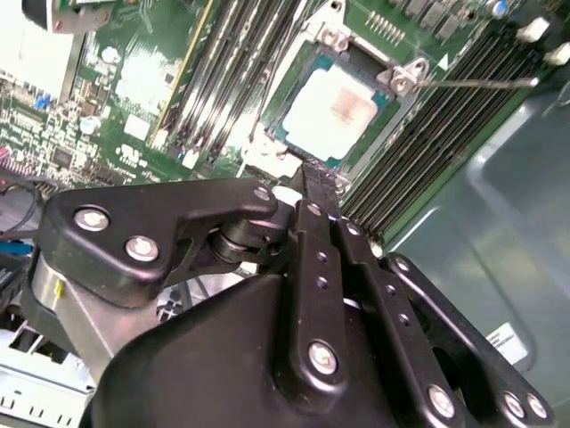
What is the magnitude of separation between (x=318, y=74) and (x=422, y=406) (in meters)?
0.166

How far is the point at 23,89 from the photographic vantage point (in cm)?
20.5

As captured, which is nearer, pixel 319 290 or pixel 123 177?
pixel 319 290

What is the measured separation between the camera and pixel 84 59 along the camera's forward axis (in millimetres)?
195

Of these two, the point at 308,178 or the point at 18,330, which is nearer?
the point at 308,178

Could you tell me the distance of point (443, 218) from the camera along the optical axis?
0.720 feet

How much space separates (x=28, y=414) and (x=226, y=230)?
24.7cm

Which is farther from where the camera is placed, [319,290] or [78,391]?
[78,391]

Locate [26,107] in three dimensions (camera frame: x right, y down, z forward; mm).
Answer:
(-155, -63, 210)

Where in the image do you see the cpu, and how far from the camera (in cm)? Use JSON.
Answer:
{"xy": [335, 111], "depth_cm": 19.8}

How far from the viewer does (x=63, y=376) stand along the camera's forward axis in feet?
0.734

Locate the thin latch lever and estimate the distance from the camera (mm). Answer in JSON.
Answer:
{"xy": [481, 83], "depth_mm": 147}

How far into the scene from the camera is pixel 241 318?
71 mm

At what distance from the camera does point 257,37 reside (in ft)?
0.605

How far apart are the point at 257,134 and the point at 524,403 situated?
17.3 centimetres

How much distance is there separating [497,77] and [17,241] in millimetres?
333

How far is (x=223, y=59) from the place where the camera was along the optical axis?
0.622ft

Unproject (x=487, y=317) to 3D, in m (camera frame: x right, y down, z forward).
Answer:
(0.094, 0.048, 0.161)

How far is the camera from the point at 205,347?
0.061 m
